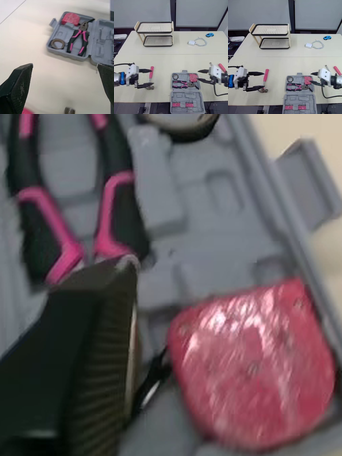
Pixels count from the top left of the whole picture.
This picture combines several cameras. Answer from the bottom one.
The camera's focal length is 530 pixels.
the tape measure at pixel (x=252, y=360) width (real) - 6.0 centimeters.
